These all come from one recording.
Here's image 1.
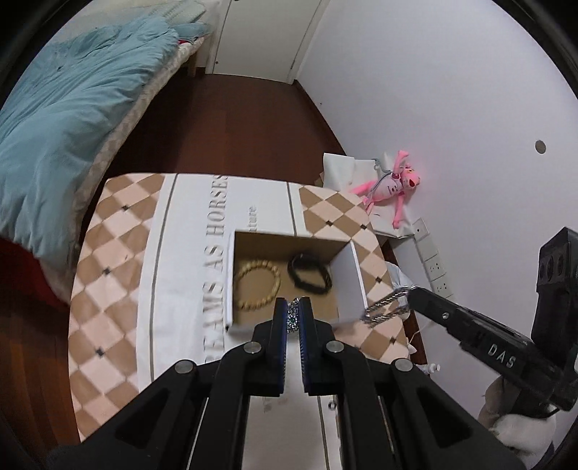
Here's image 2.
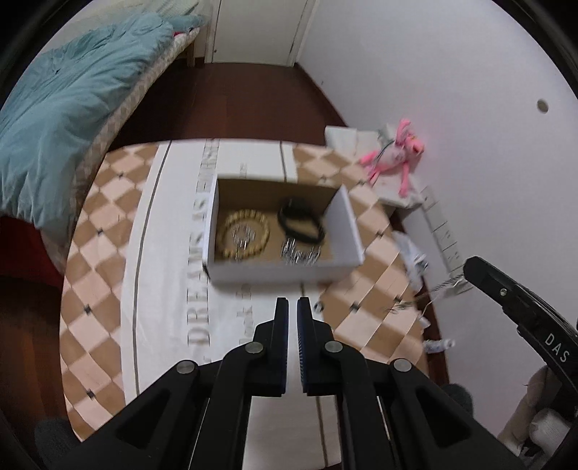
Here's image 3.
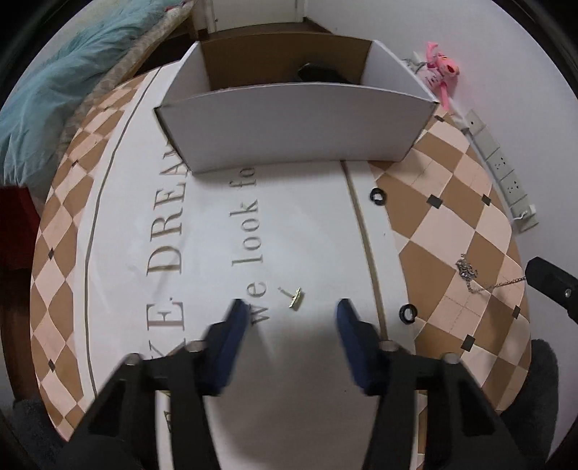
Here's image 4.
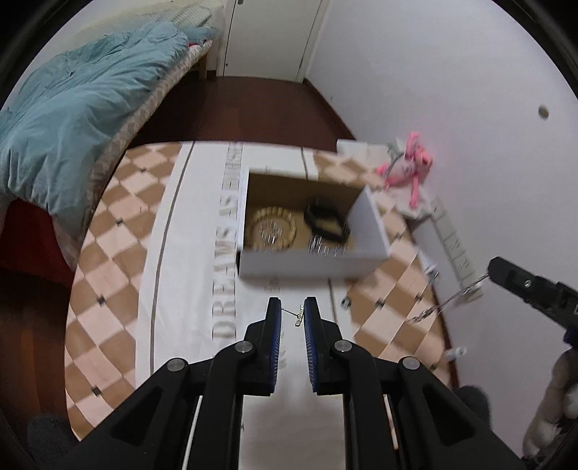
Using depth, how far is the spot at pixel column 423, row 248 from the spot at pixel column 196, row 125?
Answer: 1425 mm.
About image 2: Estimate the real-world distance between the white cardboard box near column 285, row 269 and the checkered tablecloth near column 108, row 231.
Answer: 274 mm.
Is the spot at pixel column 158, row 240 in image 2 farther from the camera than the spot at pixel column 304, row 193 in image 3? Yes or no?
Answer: Yes.
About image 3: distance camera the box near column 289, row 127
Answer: 125 mm.
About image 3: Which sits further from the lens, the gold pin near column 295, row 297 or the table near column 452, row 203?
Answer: The table.
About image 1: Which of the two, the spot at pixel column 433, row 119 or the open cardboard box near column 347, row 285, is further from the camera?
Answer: The spot at pixel column 433, row 119.
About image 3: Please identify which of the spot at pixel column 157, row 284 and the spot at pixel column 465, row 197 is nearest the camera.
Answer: The spot at pixel column 157, row 284.
